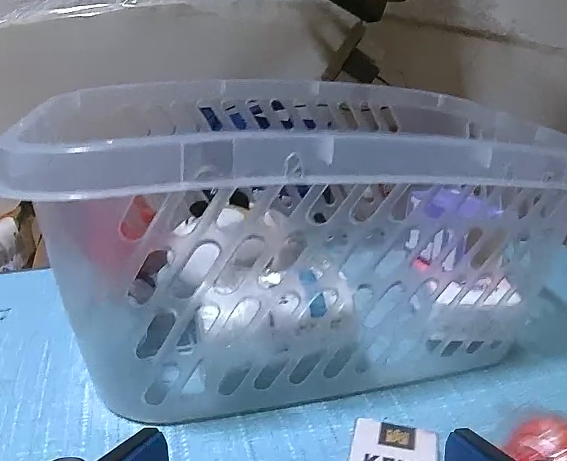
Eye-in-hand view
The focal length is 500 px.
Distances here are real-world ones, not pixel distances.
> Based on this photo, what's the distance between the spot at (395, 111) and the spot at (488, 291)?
About 6.9 inches.
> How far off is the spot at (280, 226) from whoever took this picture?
About 6.8 inches.
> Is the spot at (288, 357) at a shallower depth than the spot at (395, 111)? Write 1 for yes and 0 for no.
1
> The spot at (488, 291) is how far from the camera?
About 8.9 inches.
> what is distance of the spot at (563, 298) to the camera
About 13.5 inches.
